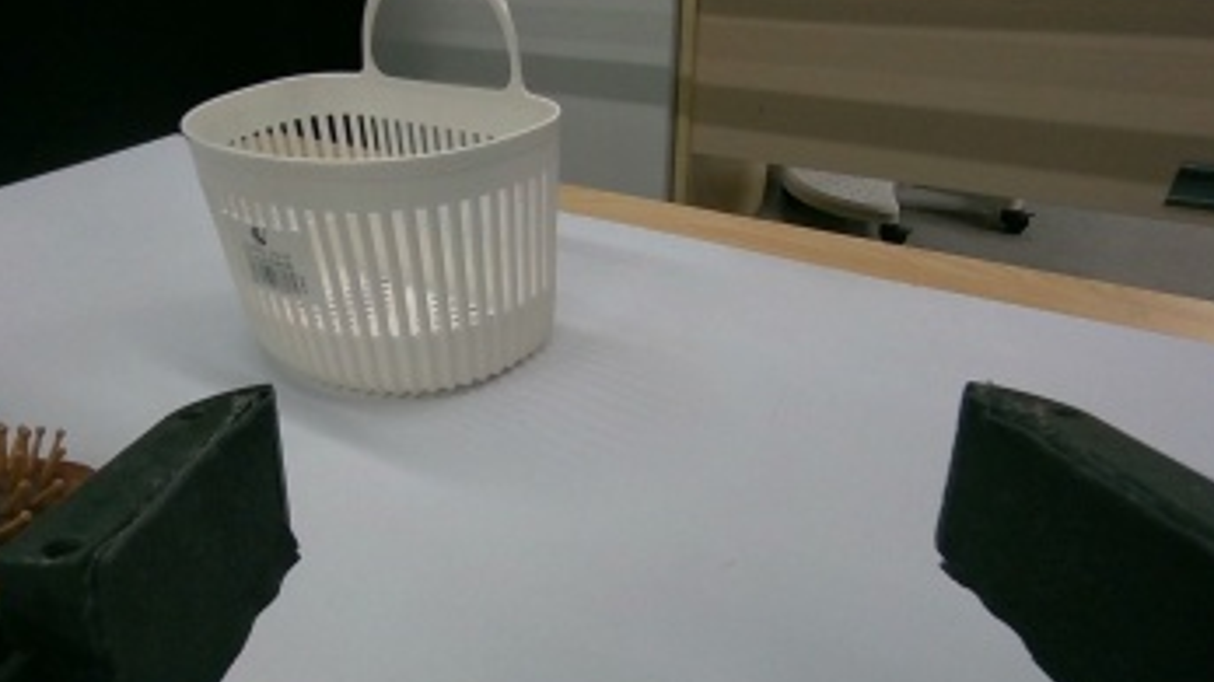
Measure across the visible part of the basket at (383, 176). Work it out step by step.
Physical span ≈ 14.6 cm
Edge pixels: (232, 272), (557, 109)
Span in the image = √((557 − 232)² + (272 − 109)²) = 364 px
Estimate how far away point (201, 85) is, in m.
1.50
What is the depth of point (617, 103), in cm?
150.9
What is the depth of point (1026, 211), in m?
1.89
